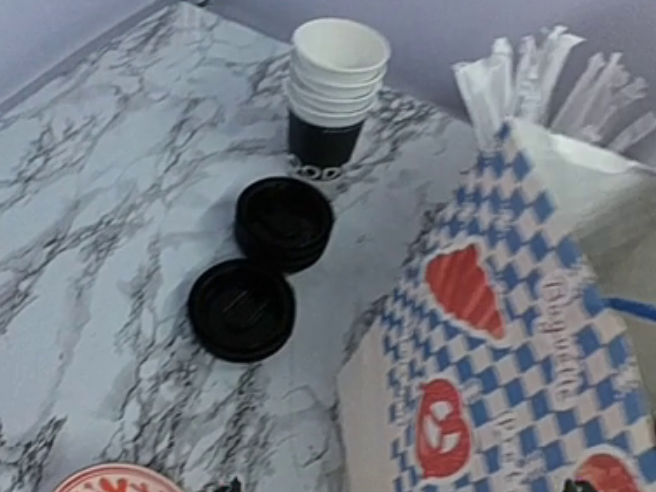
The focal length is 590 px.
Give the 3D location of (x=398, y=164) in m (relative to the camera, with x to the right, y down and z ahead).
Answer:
(0.080, -0.092, 0.663)

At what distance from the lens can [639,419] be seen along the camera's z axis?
171 millimetres

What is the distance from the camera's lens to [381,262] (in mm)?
573

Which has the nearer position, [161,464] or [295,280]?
[161,464]

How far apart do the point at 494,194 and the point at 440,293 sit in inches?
2.61

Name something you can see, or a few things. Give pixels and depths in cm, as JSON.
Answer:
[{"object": "bag", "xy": [527, 407], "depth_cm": 22.7}]

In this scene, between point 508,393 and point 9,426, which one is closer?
point 508,393

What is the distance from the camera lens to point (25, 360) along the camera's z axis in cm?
45.4

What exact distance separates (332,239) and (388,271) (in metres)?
0.063

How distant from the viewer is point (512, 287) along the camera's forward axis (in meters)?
0.248

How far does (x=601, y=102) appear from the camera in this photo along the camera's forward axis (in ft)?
1.505

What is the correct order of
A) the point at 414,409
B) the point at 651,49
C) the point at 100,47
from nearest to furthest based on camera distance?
the point at 414,409 < the point at 651,49 < the point at 100,47

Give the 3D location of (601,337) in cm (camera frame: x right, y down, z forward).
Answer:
(9.8, 3.4, 19.5)

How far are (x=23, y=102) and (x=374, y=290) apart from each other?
1.561 feet

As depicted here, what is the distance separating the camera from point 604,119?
45.4 cm

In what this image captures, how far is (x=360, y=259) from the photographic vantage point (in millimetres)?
573

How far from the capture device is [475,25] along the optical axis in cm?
71.5

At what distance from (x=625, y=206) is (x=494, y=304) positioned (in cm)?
10.9
